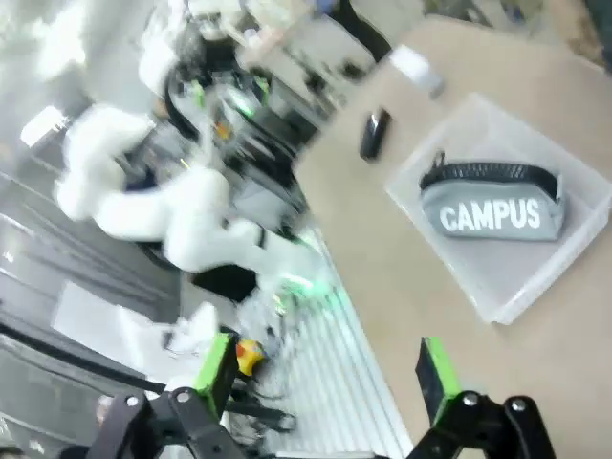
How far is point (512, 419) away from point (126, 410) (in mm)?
113

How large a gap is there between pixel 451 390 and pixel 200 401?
0.080 meters

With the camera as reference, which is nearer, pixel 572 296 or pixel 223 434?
pixel 223 434

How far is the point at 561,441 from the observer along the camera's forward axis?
0.818 feet

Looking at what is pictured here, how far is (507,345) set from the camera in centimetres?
36.4

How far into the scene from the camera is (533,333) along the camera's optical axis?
13.34 inches

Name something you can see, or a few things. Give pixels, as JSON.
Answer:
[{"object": "stapler", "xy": [373, 134]}, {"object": "box", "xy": [416, 70]}]

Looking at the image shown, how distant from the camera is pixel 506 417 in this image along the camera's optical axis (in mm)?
82

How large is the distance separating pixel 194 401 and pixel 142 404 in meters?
0.016

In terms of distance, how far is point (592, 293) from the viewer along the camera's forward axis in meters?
0.286

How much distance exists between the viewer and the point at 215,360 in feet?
0.397

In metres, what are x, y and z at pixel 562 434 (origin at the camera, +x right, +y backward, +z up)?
(0.282, -0.252, -0.208)

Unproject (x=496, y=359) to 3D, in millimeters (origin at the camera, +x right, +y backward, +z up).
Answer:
(245, -370, -147)

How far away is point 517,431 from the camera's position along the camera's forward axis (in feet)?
0.244

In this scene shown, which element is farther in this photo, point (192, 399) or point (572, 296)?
point (572, 296)

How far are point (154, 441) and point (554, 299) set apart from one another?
0.417m

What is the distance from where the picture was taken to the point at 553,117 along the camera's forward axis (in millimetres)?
390
